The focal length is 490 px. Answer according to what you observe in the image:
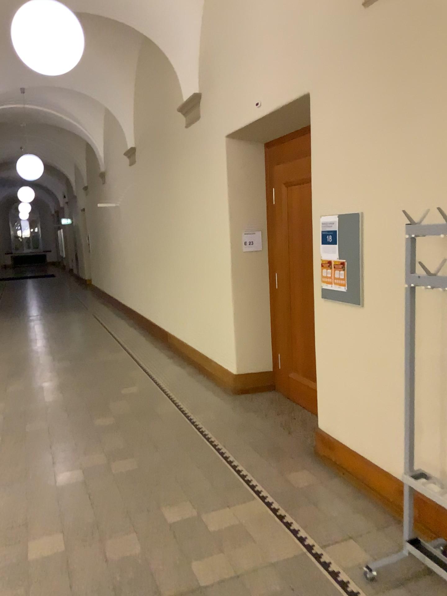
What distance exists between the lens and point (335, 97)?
3.19 m

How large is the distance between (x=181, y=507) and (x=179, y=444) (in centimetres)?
94

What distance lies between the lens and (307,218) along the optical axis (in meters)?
4.42

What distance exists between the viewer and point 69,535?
290 centimetres

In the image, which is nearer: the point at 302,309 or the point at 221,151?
the point at 302,309

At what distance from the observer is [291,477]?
11.4 ft

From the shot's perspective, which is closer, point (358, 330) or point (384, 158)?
point (384, 158)

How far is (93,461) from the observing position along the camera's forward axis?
12.6 feet

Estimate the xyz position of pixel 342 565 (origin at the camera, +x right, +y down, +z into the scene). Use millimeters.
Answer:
(615, 1409, 2535)

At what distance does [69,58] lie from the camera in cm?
347

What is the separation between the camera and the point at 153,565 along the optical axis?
2.62 meters

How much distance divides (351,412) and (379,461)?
37cm

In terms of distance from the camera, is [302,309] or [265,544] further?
[302,309]

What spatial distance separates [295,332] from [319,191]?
1.78 meters

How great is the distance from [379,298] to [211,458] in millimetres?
1817

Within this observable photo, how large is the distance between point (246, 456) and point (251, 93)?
304 cm

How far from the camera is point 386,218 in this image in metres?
2.87

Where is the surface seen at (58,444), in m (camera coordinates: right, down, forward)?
(-1.39, 1.29, 4.17)

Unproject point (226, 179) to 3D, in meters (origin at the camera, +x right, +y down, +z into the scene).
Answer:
(0.03, -1.11, 4.90)

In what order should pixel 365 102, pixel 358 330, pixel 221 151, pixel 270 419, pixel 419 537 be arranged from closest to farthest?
1. pixel 419 537
2. pixel 365 102
3. pixel 358 330
4. pixel 270 419
5. pixel 221 151

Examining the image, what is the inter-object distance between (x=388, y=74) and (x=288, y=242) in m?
2.19

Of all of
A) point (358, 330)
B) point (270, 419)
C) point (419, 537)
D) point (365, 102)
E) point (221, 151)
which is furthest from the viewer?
point (221, 151)

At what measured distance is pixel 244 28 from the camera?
443 centimetres
